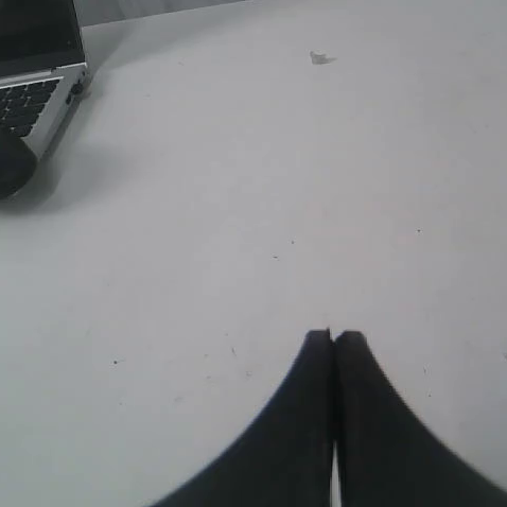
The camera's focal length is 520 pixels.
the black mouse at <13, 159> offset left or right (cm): left 24.8
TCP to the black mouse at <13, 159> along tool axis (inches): 11.9
